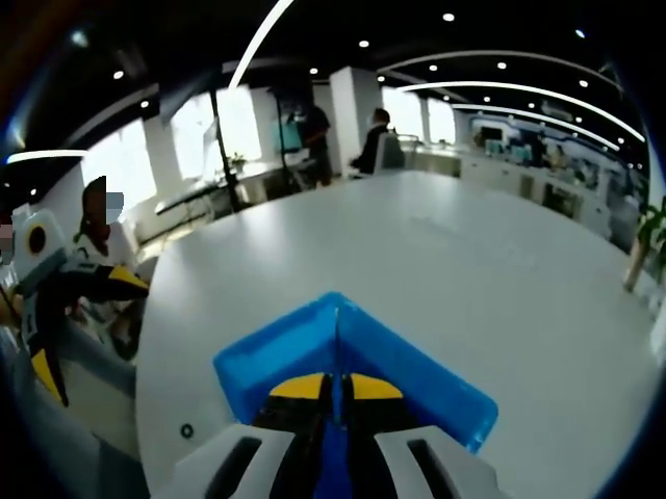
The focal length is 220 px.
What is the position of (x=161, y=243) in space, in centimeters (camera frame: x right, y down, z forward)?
(-295.4, -36.6, 290.3)

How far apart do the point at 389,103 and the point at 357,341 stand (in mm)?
5077

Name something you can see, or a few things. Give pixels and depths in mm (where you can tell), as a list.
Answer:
- washer (186, 429)
- tweezers (336, 348)
- container (427, 379): 131 mm

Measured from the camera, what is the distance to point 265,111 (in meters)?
3.260

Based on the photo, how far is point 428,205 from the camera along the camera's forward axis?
1.809 ft

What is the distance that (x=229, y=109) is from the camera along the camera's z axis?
2.906 meters

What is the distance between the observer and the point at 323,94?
135.38 inches

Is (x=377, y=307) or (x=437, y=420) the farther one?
(x=377, y=307)

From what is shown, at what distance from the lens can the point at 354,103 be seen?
109.94 inches

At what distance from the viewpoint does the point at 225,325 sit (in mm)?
248

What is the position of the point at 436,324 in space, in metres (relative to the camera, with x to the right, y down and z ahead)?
(0.111, 0.065, 0.218)

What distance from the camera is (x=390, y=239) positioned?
397 mm

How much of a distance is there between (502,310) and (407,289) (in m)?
0.132

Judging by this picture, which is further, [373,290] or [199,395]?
[373,290]

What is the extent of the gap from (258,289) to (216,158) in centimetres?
67.6

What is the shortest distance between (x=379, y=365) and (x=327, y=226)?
355mm

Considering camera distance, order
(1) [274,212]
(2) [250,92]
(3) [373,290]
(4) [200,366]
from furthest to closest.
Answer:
(2) [250,92]
(1) [274,212]
(3) [373,290]
(4) [200,366]

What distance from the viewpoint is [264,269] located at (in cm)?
35.2
